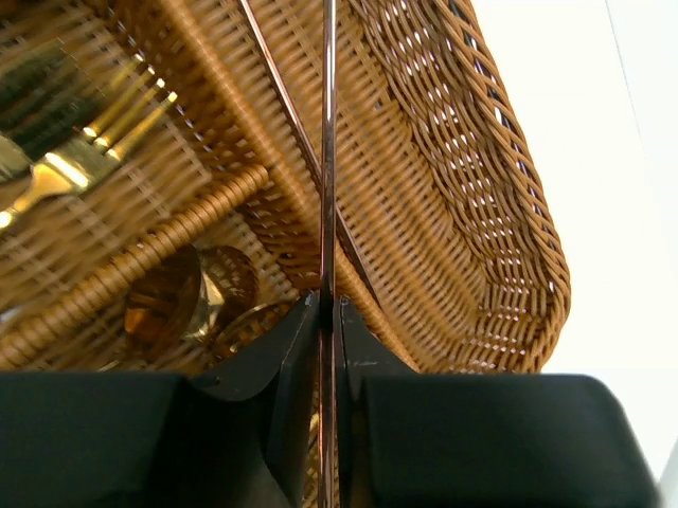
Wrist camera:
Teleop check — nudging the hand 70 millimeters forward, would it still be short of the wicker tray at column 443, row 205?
yes
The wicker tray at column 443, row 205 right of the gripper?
yes
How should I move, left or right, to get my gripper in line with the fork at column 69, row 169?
left
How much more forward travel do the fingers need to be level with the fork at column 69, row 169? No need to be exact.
40 millimeters
